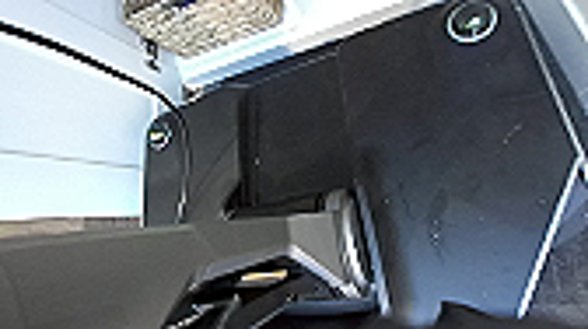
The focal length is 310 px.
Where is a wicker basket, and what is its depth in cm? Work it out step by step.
Pixel: (194, 26)
Endpoints: (134, 28), (264, 28)
Size in the image = 264 − 134 = 130 px
Actual size ≈ 29.1 cm
Depth = focal length × actual size / size in the image = 310 × 29.1 / 130 = 69.4 cm
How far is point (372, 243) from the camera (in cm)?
35.5
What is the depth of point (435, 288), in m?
0.34
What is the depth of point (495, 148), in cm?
34.9
